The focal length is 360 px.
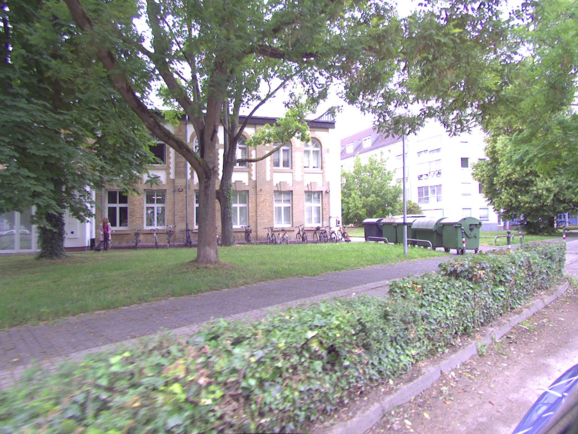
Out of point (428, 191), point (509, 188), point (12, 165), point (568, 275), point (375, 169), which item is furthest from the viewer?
point (428, 191)

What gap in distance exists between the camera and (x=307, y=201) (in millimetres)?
24321

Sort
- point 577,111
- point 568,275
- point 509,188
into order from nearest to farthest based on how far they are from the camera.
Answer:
point 568,275
point 577,111
point 509,188

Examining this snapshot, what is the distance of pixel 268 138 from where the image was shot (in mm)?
18664

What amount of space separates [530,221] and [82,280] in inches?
1321

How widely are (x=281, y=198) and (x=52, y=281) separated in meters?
16.6

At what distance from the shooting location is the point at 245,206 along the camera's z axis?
23005 millimetres

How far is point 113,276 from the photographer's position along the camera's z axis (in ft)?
25.8

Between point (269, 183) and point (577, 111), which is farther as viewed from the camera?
point (269, 183)

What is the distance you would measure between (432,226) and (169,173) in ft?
47.4

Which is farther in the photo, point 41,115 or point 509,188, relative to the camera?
point 509,188

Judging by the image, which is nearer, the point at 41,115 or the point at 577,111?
the point at 41,115

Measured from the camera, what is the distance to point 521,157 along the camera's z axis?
16.3 meters

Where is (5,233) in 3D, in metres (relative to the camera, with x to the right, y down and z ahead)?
(-15.11, 0.85, 18.29)

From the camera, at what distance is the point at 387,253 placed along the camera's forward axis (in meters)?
12.9

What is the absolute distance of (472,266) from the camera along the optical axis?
15.5 feet

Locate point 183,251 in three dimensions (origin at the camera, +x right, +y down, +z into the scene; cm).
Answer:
(-429, 136, 1439)

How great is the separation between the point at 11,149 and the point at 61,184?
2.64 m

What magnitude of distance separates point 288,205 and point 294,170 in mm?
2201

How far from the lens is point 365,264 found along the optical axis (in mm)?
10195

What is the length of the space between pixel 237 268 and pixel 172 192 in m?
13.8

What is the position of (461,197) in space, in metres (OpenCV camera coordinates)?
(21.08, -2.33, 45.23)

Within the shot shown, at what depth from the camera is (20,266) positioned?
10.8 m
